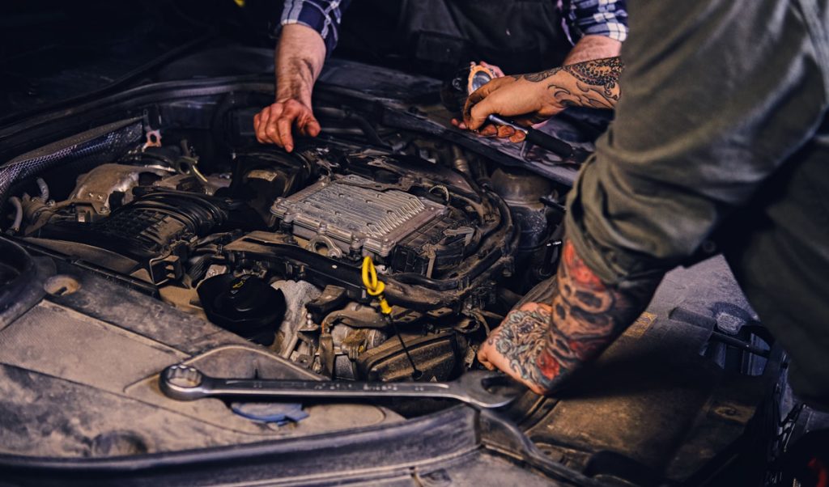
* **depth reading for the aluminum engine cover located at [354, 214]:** 1.262 m
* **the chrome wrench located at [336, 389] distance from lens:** 1.006 m
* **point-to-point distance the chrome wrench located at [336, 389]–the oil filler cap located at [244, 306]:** 0.196 m
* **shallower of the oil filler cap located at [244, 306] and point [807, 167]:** point [807, 167]
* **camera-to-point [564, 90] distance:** 1.479 m
